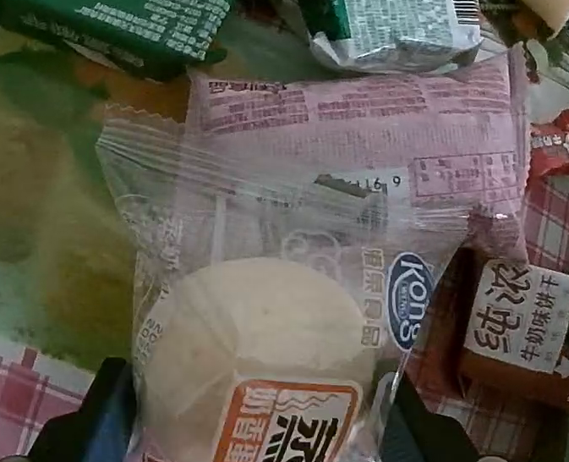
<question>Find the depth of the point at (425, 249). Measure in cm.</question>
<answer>11.1 cm</answer>
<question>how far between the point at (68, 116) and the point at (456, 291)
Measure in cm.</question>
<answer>13.6 cm</answer>
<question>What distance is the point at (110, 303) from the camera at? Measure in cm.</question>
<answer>13.7 cm</answer>
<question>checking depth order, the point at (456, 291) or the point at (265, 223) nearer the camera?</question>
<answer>The point at (265, 223)</answer>
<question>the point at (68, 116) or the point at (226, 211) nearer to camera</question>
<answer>The point at (226, 211)</answer>
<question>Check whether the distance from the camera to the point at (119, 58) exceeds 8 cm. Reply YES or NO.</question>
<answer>YES</answer>
